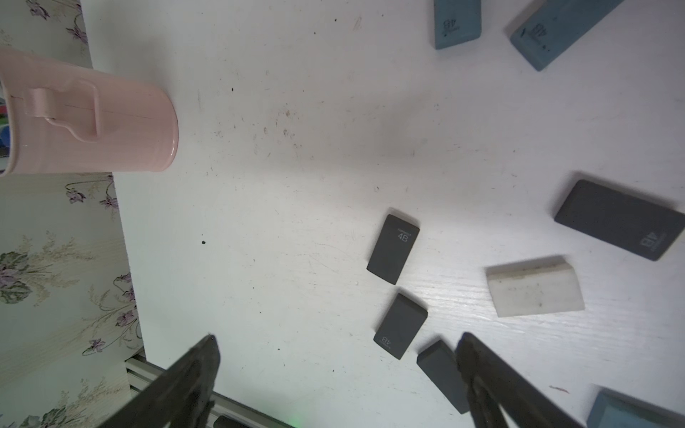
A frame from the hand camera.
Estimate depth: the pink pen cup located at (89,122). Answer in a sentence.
The z-distance from the camera to the pink pen cup located at (89,122) is 7.7 inches.
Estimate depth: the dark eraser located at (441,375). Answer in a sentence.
The z-distance from the camera to the dark eraser located at (441,375) is 7.0 inches.
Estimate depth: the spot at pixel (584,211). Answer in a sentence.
The z-distance from the camera to the spot at pixel (584,211) is 5.2 inches.
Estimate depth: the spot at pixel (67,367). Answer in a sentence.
The z-distance from the camera to the spot at pixel (67,367) is 13.5 inches.
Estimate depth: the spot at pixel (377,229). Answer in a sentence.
The z-distance from the camera to the spot at pixel (377,229) is 7.5 inches.
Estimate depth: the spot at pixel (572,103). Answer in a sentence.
The z-distance from the camera to the spot at pixel (572,103) is 5.2 inches.
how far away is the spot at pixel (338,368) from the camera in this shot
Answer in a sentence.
From the look of it, the spot at pixel (338,368) is 8.9 inches from the camera.
